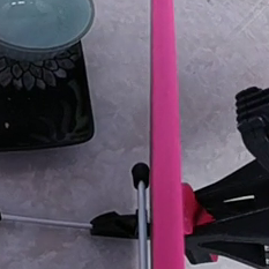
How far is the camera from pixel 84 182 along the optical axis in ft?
1.25

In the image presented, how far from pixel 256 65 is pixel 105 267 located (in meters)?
0.39

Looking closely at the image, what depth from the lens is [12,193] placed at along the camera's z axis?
1.134 ft

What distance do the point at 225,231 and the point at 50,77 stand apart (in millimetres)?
246

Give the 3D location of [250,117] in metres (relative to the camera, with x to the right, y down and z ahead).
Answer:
(0.055, -0.009, 0.187)

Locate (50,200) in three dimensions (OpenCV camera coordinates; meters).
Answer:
(-0.076, 0.058, 0.358)

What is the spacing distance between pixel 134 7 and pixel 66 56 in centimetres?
16.1

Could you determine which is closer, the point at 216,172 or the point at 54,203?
the point at 54,203

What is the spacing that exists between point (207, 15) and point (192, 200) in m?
0.41

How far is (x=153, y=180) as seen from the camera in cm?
8.8

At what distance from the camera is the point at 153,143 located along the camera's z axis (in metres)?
0.09

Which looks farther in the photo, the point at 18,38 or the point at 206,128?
the point at 206,128

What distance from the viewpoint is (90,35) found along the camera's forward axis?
47.4cm

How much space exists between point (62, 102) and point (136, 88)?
0.334 feet

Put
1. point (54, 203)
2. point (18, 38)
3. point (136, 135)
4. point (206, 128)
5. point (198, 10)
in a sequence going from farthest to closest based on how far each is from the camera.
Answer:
point (198, 10) > point (206, 128) > point (136, 135) > point (18, 38) > point (54, 203)

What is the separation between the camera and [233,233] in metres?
0.24

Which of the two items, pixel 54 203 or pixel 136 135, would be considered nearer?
pixel 54 203

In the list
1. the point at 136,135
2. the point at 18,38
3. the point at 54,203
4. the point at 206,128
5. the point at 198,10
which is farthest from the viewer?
the point at 198,10

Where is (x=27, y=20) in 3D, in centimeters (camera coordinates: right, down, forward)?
(-11.0, -11.8, 40.0)

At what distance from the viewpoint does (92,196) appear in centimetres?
37.7

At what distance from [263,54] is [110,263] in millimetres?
420

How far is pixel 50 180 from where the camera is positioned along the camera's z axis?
1.203ft

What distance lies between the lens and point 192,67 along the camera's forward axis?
1.711 feet
